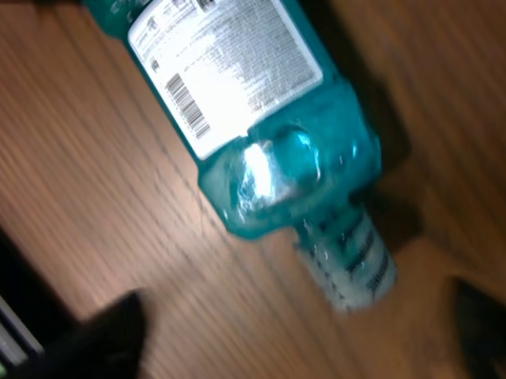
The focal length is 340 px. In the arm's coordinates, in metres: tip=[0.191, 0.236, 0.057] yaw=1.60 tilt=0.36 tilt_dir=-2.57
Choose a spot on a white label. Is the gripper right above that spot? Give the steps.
White label: at (226, 58)
Going straight down, the gripper lands at: (316, 244)
Offset right in the picture ≈ -0.026 m
Offset up in the picture ≈ 0.076 m
Picture right, in the arm's axes = (cos(yaw), sin(yaw)) = (cos(1.60), sin(1.60)) = (-0.029, 1.000)
Picture up, in the arm's axes = (-sin(yaw), cos(yaw)) = (-1.000, -0.029)
Move = offset right * picture right + offset up * picture up = -0.026 * (-0.029, 1.000) + 0.076 * (-1.000, -0.029) = (-0.075, -0.028) m
Goal = tip + move = (0.191, 0.236) + (-0.075, -0.028) = (0.116, 0.208) m
Distance to move = sqrt((-0.075)^2 + (-0.028)^2) = 0.080 m
Lined up (within 0.02 m)? 0.080 >= 0.02, so no
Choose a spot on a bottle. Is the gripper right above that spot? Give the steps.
Bottle: at (256, 98)
Going straight down, the gripper lands at: (316, 244)
Offset right in the picture ≈ -0.015 m
Offset up in the picture ≈ 0.061 m
Picture right, in the arm's axes = (cos(yaw), sin(yaw)) = (cos(1.60), sin(1.60)) = (-0.029, 1.000)
Picture up, in the arm's axes = (-sin(yaw), cos(yaw)) = (-1.000, -0.029)
Move = offset right * picture right + offset up * picture up = -0.015 * (-0.029, 1.000) + 0.061 * (-1.000, -0.029) = (-0.061, -0.017) m
Goal = tip + move = (0.191, 0.236) + (-0.061, -0.017) = (0.130, 0.219) m
Distance to move = sqrt((-0.061)^2 + (-0.017)^2) = 0.063 m
Lined up (within 0.02 m)? 0.063 >= 0.02, so no
